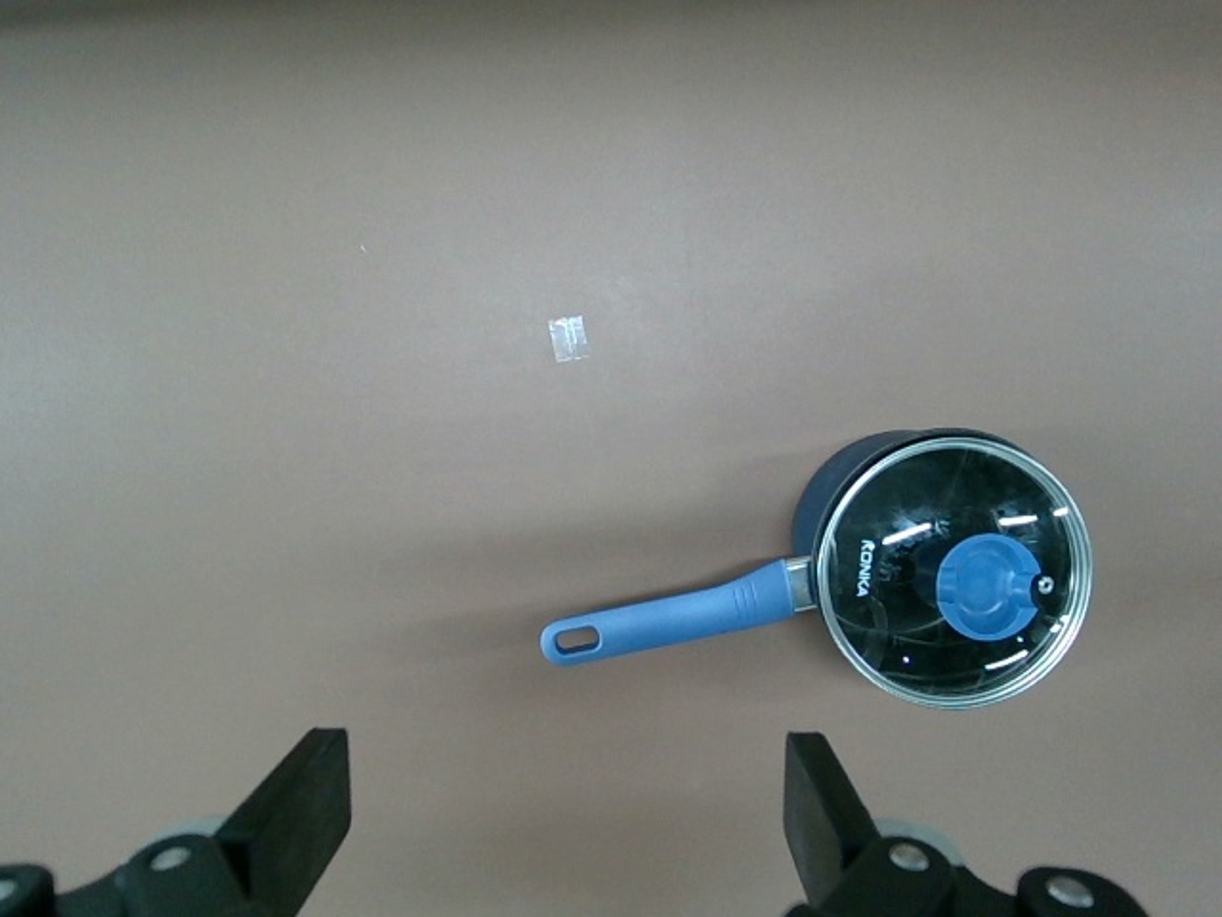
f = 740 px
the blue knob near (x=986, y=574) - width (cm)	5.2
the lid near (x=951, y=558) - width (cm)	17.2
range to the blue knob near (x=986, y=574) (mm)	419
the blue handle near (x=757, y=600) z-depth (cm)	46.3
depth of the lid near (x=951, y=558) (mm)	421
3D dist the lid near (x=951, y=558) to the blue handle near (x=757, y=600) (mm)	116
